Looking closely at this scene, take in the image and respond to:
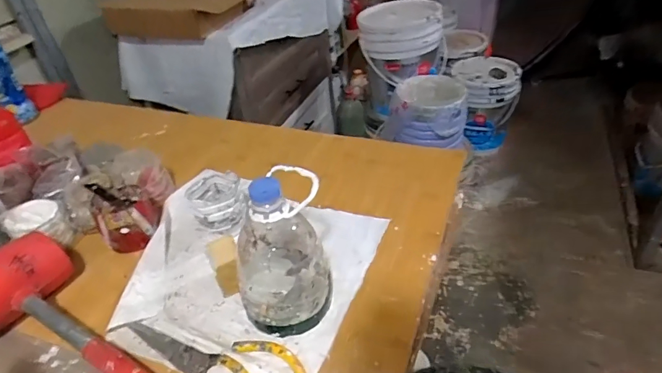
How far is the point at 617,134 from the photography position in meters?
1.873

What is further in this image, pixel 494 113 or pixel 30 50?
pixel 494 113

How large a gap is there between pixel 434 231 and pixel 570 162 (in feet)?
5.154

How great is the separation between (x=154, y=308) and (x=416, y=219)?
13.80 inches

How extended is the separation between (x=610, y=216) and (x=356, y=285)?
66.32 inches

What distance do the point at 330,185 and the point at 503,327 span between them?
1.009m

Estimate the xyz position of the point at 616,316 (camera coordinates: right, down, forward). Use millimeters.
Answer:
(899, 410, 1388)

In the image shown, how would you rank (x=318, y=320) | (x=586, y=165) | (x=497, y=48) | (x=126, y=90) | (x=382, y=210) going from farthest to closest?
(x=497, y=48) → (x=586, y=165) → (x=126, y=90) → (x=382, y=210) → (x=318, y=320)

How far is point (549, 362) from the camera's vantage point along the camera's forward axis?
1.278 metres

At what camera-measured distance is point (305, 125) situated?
1726 millimetres

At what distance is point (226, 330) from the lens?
1.619 ft

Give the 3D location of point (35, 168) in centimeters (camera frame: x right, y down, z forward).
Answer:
(-45.5, -2.7, 67.9)

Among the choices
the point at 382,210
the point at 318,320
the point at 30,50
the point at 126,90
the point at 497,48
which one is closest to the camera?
the point at 318,320

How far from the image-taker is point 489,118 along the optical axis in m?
1.926

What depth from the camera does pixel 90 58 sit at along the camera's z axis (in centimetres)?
131.0

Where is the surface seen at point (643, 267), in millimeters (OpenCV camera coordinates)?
(1047, 272, 1476)

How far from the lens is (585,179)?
6.052ft

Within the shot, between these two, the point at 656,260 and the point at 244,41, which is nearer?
the point at 244,41

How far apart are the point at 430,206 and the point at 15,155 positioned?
0.621 meters

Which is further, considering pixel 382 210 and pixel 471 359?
pixel 471 359

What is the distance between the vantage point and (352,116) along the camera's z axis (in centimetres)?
214.0

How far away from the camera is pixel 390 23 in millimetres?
1478

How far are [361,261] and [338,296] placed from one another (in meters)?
0.059
